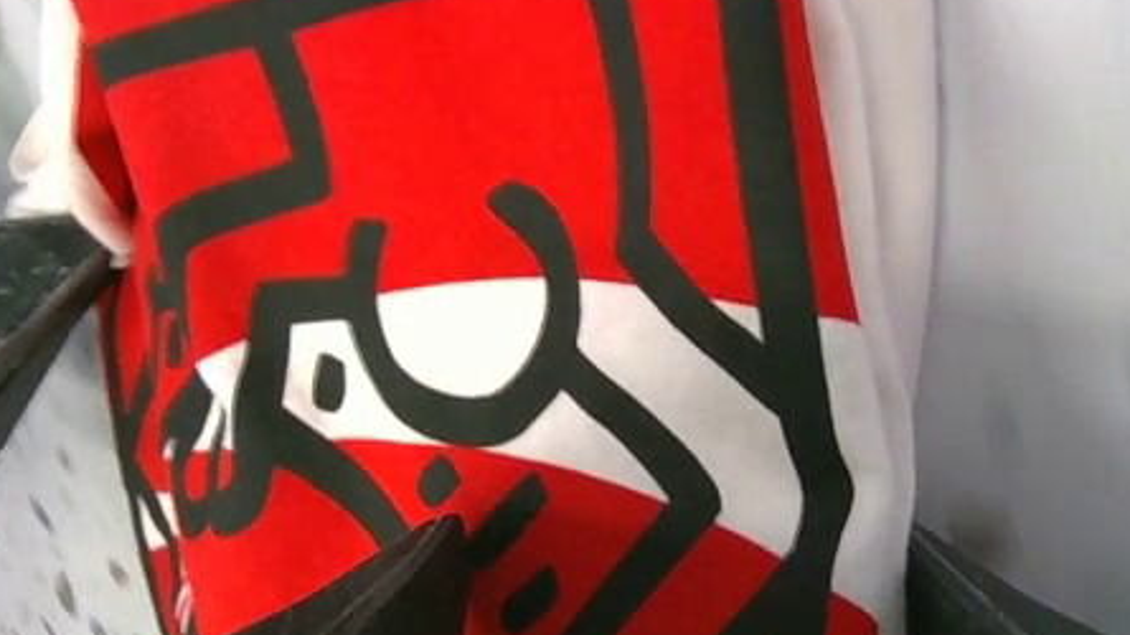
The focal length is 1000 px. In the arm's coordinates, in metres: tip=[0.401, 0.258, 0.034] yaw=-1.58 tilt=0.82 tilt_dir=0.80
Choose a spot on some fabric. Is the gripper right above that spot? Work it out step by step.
Fabric: pixel (458, 115)
Spot straight below the gripper: (668, 544)
Error right in the picture ≈ -0.036 m
Error up in the picture ≈ 0.061 m
Picture right, in the arm's axes = (cos(yaw), sin(yaw)) = (cos(-1.58), sin(-1.58)) = (-0.009, -1.000)
Picture up, in the arm's axes = (-sin(yaw), cos(yaw)) = (1.000, -0.009)
Move = error right × picture right + error up × picture up = -0.036 × (-0.009, -1.000) + 0.061 × (1.000, -0.009) = (0.061, 0.035) m
Target = tip + move = (0.401, 0.258) + (0.061, 0.035) = (0.462, 0.293) m
Length of the move = √(0.061² + 0.035²) = 0.070 m
Lined up (within 0.02 m)? 0.070 ≥ 0.02, so no
